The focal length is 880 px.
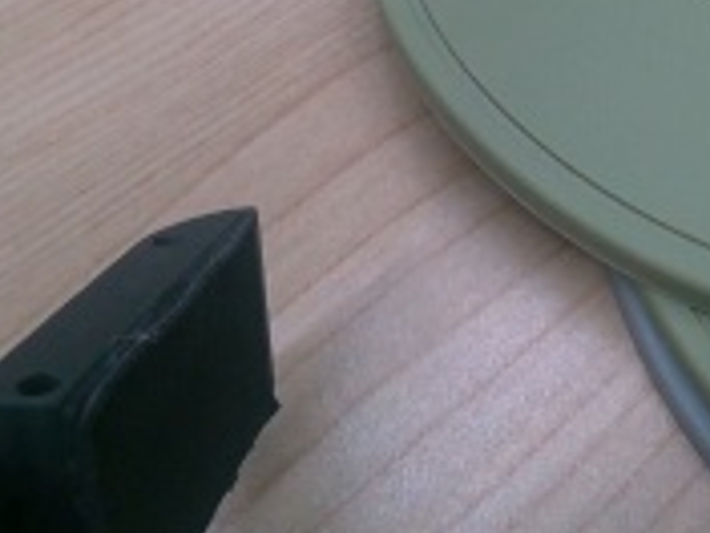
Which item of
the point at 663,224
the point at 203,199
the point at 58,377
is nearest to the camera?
the point at 58,377

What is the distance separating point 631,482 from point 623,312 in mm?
22

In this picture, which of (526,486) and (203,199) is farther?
(203,199)

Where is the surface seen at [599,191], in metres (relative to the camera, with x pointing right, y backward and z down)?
(0.031, -0.107, -0.009)

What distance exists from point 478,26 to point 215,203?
0.145 feet

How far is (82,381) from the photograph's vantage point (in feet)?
0.217

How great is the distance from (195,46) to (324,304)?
0.049 metres

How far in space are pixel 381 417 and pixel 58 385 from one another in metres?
0.052

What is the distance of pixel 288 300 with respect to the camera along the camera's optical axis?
12.1 cm

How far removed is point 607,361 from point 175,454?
5.8 cm

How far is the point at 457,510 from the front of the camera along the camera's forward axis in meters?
0.106

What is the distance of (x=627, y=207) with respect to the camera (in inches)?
4.18

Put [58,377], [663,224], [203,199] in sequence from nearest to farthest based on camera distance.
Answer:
[58,377] < [663,224] < [203,199]

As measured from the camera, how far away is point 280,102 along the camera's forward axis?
134 mm

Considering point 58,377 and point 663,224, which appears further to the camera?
point 663,224

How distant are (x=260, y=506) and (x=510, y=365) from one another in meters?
0.034

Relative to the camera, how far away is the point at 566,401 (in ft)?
0.357

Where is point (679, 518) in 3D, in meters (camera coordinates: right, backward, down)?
(0.038, -0.101, 0.030)

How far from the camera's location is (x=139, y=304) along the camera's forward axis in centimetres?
7.5

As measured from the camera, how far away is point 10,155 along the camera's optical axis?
137 mm

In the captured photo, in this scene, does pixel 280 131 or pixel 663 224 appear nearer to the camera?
pixel 663 224

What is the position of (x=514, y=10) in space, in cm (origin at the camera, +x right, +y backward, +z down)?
(2.2, -12.0, -3.6)

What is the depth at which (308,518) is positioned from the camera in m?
0.108
